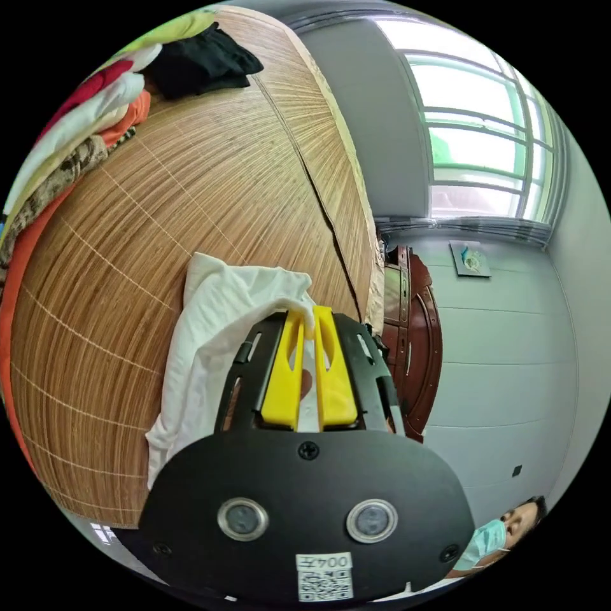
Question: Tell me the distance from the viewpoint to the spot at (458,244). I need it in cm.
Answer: about 252.8 centimetres

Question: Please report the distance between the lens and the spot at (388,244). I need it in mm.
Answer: about 3027 millimetres

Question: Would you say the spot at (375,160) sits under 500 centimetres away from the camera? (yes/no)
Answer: yes

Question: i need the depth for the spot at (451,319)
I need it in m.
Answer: about 2.080 metres

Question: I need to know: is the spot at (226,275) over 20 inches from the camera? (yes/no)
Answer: no

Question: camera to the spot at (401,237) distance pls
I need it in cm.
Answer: about 305.5 centimetres

